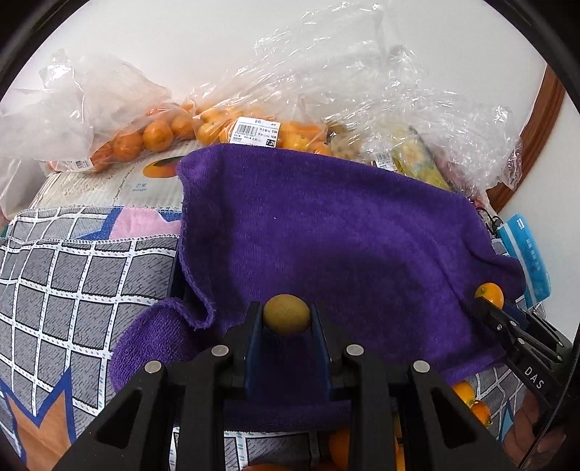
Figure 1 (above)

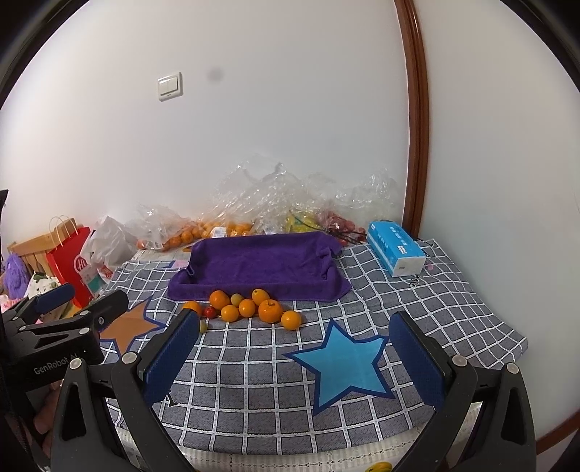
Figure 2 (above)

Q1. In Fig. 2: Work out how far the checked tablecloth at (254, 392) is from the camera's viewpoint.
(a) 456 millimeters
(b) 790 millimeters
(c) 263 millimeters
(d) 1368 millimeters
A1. c

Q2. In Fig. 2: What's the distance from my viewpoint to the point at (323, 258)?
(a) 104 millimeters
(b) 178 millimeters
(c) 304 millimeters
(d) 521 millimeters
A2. d

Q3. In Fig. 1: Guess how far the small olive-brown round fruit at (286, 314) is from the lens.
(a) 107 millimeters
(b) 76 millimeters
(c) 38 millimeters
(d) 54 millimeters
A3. a

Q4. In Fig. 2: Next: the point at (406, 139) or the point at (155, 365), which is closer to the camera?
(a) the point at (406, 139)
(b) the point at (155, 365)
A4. b

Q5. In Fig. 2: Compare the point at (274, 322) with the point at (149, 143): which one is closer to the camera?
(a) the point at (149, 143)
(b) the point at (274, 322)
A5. b

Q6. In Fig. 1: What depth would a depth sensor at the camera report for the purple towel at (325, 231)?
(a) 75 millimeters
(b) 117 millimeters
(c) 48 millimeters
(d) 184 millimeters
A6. d

